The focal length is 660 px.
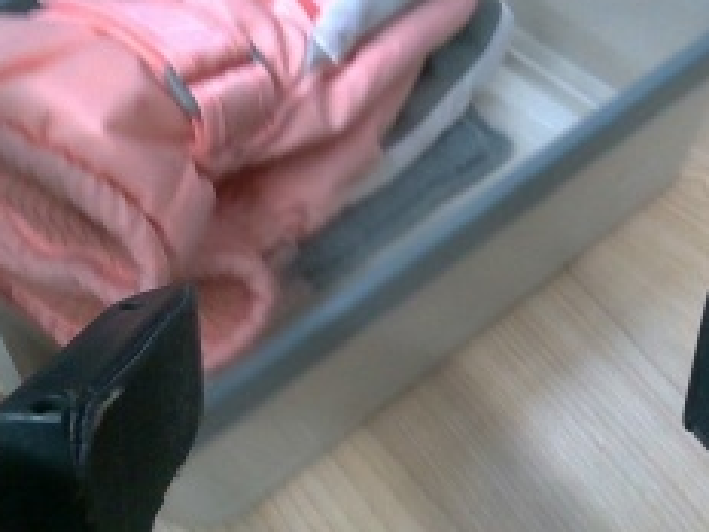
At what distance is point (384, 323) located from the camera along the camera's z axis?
0.580ft

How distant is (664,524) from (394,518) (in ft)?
0.272

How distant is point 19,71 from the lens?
147 mm

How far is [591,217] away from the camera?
0.733 feet

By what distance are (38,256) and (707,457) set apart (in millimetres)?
200

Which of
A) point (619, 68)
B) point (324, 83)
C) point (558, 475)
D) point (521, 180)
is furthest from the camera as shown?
point (619, 68)

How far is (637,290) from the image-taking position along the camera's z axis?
23.6cm

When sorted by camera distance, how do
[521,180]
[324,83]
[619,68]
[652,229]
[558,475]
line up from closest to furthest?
[521,180]
[324,83]
[558,475]
[652,229]
[619,68]

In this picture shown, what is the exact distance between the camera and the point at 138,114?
0.149 metres

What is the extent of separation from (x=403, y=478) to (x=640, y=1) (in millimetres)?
196

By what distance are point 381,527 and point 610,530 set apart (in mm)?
70

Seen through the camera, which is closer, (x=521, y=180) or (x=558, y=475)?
(x=521, y=180)

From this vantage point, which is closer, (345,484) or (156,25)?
(156,25)

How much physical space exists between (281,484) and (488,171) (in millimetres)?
147

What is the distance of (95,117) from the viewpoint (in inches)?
5.63

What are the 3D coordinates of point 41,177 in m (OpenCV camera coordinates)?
(-0.067, -0.019, 0.144)

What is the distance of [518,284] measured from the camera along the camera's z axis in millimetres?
224

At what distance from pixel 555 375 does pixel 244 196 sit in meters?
0.120

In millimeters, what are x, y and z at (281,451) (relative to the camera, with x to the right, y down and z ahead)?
(-21, 55, 194)

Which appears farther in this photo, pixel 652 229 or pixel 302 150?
pixel 652 229

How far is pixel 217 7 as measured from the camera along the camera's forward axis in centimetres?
17.6

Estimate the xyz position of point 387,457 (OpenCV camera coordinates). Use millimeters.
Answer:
(11, 64, 219)

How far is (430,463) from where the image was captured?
0.215 m
